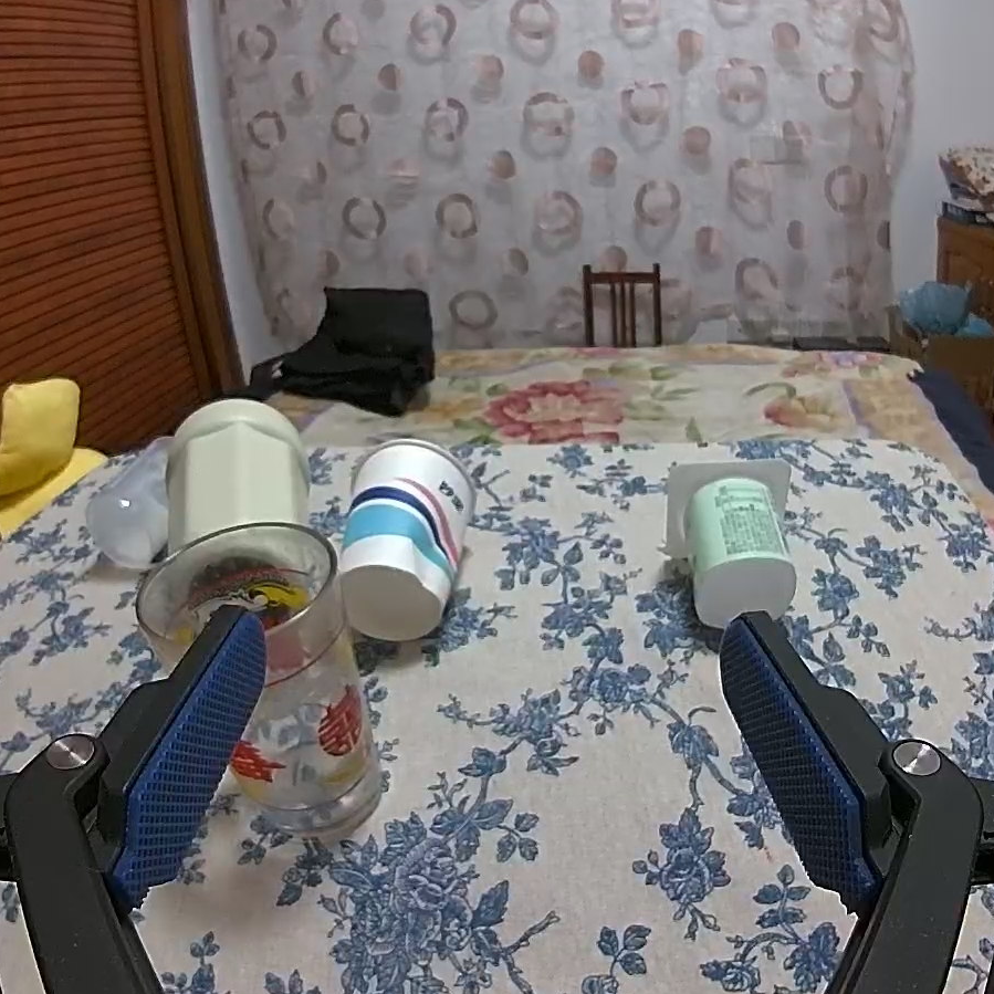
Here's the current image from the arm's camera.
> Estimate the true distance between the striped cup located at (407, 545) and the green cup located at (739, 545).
14.6 centimeters
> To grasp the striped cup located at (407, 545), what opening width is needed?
5.8 centimeters
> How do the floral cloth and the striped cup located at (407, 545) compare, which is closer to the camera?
The floral cloth
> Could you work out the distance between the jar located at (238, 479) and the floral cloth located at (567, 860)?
23.3 centimeters
